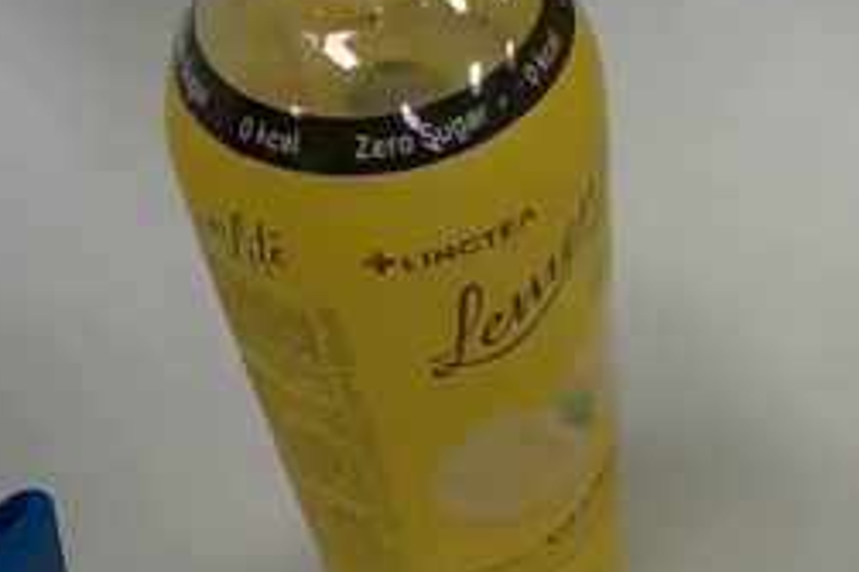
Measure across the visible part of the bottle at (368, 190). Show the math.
Physical size ≈ 5.9 cm
Endpoints: (184, 197), (605, 183)
Size in pixels = √((605 - 184)² + (197 - 183)²) = 421 px
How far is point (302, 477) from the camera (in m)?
0.23
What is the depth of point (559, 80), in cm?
17.9
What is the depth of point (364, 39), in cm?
16.7
